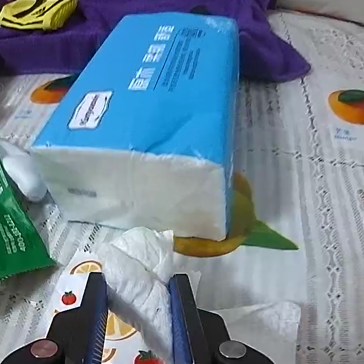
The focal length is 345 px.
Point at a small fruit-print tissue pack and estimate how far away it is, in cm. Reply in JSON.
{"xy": [131, 361], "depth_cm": 13.4}
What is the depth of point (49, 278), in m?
0.17
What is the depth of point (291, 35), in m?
0.31
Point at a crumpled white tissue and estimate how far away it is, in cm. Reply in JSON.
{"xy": [140, 269], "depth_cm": 11.5}
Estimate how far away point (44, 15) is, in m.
0.36
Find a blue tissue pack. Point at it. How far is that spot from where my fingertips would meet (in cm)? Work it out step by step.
Where the fingertips would meet: pixel (141, 291), depth ≈ 12.9 cm
Blue tissue pack: pixel (148, 118), depth ≈ 14.5 cm
Ahead = object depth - fingertip depth = 14.5 - 12.9 = 1.6 cm
Right of the fingertips ≈ 0.3 cm
Down from the fingertips ≈ -7.0 cm
Distance = sqrt(ahead^2 + right^2 + down^2) = sqrt(1.6^2 + 0.3^2 + (-7.0)^2) = 7.2 cm
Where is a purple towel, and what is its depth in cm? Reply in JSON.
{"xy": [131, 6], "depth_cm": 39.2}
